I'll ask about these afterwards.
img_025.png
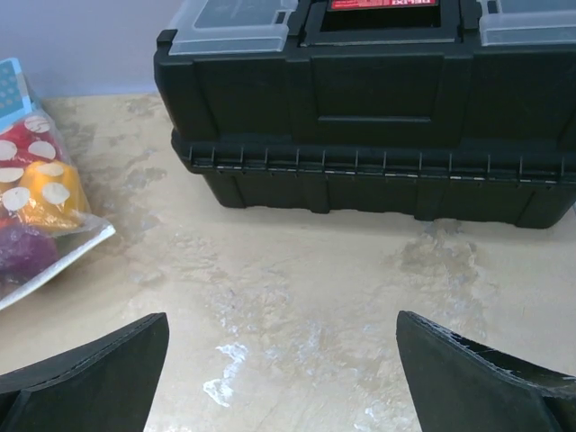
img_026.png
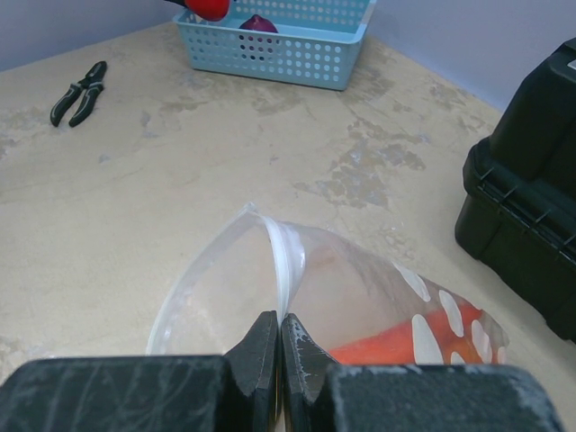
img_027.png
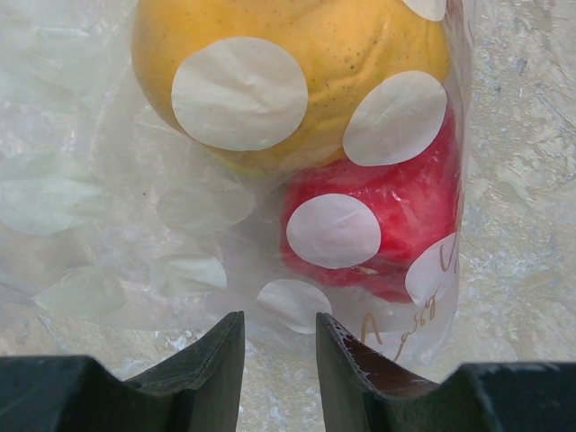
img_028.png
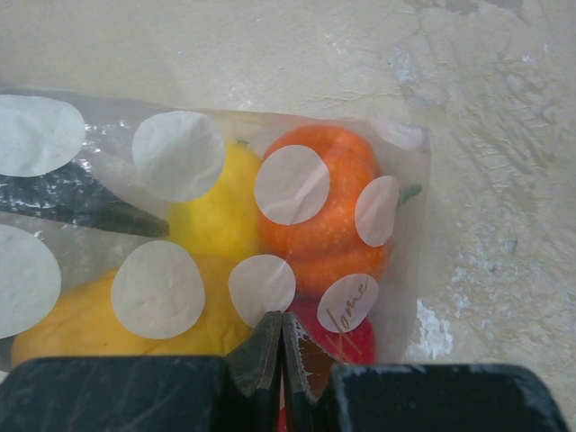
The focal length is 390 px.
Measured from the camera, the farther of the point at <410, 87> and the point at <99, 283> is the point at <410, 87>.
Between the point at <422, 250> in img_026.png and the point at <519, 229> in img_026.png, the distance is 11.8cm.
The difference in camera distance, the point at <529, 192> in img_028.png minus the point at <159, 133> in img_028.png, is 7.7cm.
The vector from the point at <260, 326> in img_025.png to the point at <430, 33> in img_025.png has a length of 30.6cm.
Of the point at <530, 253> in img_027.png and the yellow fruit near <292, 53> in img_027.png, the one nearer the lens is the yellow fruit near <292, 53> in img_027.png.
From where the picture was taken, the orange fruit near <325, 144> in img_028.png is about 16.1cm away.
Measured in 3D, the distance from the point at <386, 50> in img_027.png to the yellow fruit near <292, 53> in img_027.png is 2.3cm.
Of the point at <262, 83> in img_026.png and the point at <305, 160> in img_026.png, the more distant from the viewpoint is the point at <262, 83> in img_026.png.
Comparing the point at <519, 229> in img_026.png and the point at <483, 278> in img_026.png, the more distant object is the point at <483, 278> in img_026.png.
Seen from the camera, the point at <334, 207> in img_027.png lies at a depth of 12.0cm.
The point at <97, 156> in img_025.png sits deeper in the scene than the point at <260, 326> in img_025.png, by 19.6cm.
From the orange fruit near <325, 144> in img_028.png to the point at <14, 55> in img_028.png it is 27.4cm.
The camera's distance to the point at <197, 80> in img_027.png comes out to 8.3cm.
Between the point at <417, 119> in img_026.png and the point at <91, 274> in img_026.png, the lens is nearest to the point at <91, 274> in img_026.png.
